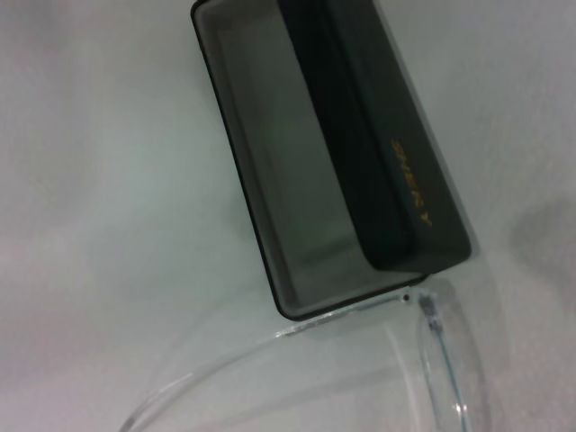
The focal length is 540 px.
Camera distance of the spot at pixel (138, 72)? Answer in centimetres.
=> Roughly 27.9 centimetres from the viewpoint.
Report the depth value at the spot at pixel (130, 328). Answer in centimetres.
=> 25.0 centimetres.
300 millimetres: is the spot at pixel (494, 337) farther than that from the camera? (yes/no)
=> No.
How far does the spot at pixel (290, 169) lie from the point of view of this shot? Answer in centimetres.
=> Close to 25.4 centimetres.
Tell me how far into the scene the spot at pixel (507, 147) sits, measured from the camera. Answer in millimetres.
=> Looks like 246 millimetres.
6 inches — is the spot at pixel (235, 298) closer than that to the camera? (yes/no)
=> No.
